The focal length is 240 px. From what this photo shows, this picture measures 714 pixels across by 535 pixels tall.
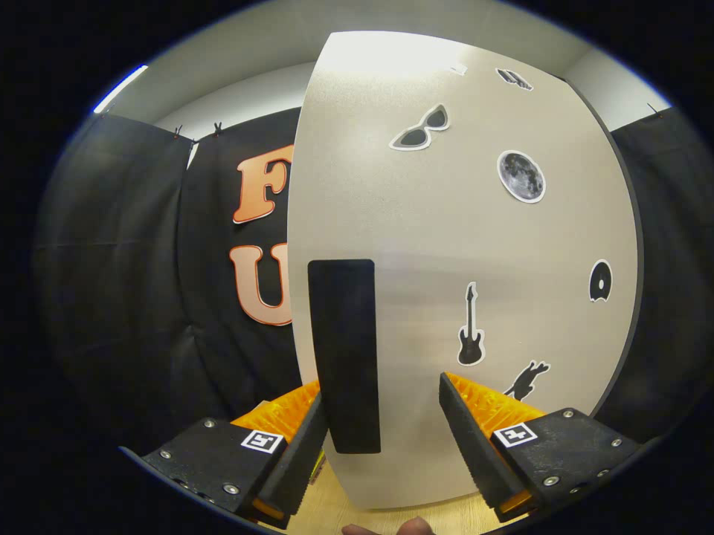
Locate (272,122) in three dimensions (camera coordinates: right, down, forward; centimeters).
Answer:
(-34.3, -64.7, 74.4)

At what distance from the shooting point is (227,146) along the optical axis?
773 mm

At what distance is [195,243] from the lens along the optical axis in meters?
0.75

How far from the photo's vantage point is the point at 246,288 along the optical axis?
2.288 ft

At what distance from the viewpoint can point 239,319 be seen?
2.298 ft

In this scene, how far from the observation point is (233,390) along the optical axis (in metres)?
0.69

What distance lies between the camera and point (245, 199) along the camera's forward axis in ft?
2.37

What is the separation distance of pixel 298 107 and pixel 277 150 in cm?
25.8

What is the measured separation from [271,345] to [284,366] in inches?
3.27

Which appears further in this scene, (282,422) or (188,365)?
(188,365)

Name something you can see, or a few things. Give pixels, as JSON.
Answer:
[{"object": "disc", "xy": [600, 281]}, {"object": "moon", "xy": [521, 175]}, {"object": "shoe cabinet door", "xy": [462, 245]}, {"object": "guitar", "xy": [470, 328]}]

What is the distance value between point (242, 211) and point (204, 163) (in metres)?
0.40

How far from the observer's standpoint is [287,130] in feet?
2.37

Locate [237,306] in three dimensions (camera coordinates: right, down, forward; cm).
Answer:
(-38.3, 13.7, 70.4)

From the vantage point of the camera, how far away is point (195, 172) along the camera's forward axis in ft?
2.56

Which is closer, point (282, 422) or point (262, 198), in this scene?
point (282, 422)

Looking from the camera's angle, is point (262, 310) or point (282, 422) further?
point (262, 310)

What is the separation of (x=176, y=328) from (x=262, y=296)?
0.40m
